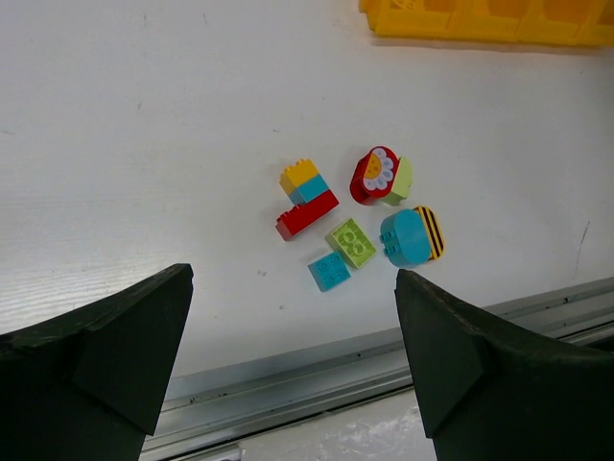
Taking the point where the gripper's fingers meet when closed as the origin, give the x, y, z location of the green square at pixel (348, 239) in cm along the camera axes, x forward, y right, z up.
25.7, 5.1, 1.0
